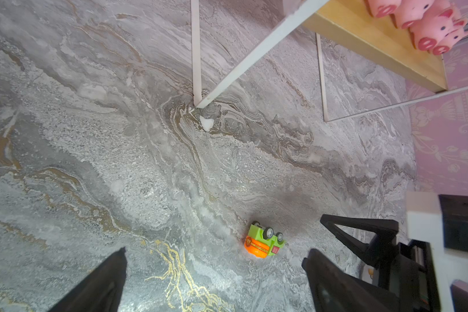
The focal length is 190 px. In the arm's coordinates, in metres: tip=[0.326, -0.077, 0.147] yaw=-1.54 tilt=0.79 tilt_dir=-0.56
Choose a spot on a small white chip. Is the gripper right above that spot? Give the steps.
Small white chip: pixel (206, 123)
Where the gripper would land: (154, 217)
Error right in the picture ≈ 0.062 m
Error up in the picture ≈ 0.108 m
Picture right, in the arm's axes = (cos(yaw), sin(yaw)) = (cos(-1.54), sin(-1.54)) = (0.031, -1.000)
Picture up, in the arm's axes = (-sin(yaw), cos(yaw)) = (1.000, 0.031)
Move = error right × picture right + error up × picture up = 0.062 × (0.031, -1.000) + 0.108 × (1.000, 0.031) = (0.110, -0.059) m
Target = tip + move = (0.326, -0.077) + (0.110, -0.059) = (0.436, -0.136) m
Length of the move = √(0.110² + (-0.059)²) = 0.125 m
Lined up (within 0.02 m)? 0.125 ≥ 0.02, so no
